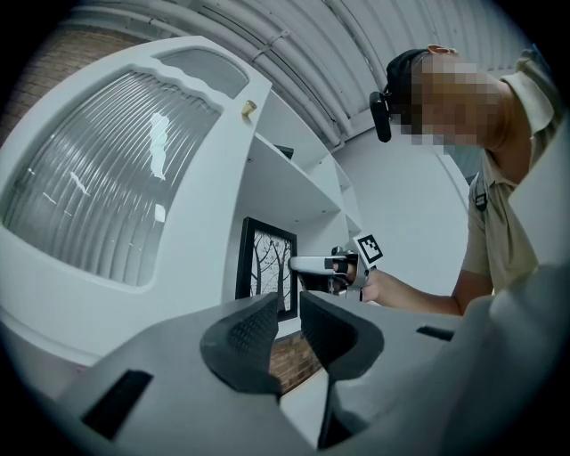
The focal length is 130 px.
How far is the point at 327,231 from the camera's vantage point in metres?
0.494

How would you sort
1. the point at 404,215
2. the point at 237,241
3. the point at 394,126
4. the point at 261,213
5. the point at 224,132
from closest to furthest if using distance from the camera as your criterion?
the point at 224,132 → the point at 237,241 → the point at 261,213 → the point at 404,215 → the point at 394,126

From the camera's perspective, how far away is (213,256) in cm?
10.9

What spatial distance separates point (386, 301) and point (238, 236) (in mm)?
420

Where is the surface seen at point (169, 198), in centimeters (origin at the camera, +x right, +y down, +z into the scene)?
(-10.5, -2.6, 9.7)

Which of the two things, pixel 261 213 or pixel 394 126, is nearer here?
pixel 261 213

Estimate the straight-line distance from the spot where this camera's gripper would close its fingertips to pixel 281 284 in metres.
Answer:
0.107

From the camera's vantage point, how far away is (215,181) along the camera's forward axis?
0.412 ft

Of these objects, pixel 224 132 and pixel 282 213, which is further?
pixel 282 213

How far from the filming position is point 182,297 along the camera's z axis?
3.25 inches

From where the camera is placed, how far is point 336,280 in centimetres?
23.7

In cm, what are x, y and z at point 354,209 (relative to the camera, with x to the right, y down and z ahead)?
(39.6, -10.2, 74.6)

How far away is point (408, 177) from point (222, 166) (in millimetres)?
1275

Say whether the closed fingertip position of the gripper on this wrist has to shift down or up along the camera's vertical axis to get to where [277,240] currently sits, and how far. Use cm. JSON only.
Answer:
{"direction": "up", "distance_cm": 3.0}

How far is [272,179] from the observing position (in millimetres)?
330

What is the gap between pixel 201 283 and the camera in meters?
0.096

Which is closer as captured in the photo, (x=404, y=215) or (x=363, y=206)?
(x=404, y=215)

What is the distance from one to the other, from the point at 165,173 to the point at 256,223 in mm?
133

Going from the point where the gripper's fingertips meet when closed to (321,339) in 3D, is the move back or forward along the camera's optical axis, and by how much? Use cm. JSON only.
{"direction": "back", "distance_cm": 3.5}

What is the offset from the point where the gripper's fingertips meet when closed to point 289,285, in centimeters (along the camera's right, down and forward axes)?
(-0.3, 4.7, 10.9)

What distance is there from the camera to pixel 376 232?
91.8 cm

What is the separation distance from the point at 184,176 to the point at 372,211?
1175 millimetres

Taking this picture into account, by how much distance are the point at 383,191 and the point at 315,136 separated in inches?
31.21

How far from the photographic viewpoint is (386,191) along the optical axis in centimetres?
92.8

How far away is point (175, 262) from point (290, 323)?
0.196 m

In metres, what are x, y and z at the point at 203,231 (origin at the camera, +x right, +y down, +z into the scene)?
(-0.074, 0.004, 0.108)

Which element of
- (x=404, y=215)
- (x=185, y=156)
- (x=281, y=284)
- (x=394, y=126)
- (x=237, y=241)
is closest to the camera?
(x=185, y=156)
